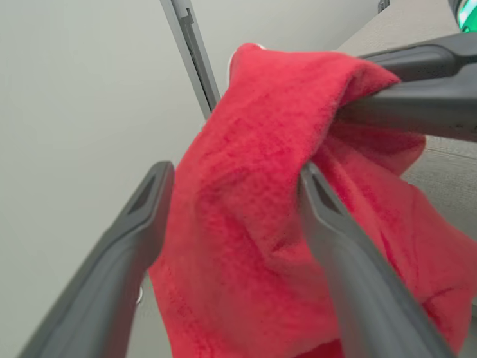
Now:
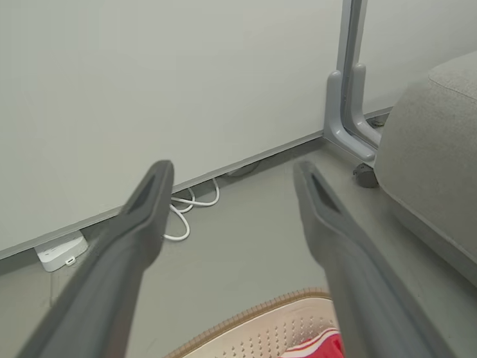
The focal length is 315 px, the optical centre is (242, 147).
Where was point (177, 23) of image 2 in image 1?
[17, 139]
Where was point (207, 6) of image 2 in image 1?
[46, 111]
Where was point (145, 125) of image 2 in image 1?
[21, 253]
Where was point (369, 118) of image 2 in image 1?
hidden
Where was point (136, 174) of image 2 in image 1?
[32, 306]
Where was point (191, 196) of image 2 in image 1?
hidden
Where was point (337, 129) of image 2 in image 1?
hidden
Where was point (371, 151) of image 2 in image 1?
hidden
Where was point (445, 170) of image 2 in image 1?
hidden
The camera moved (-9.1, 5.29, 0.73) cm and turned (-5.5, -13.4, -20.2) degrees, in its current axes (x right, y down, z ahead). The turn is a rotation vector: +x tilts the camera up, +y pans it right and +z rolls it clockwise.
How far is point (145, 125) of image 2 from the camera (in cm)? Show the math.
Match in image 1: (21, 253)
Lens distortion: too large to triangulate
Depth by eye ≈ 61.3 cm
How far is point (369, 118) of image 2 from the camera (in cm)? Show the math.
Match in image 1: hidden, so can't triangulate
Depth by eye ≈ 92.8 cm
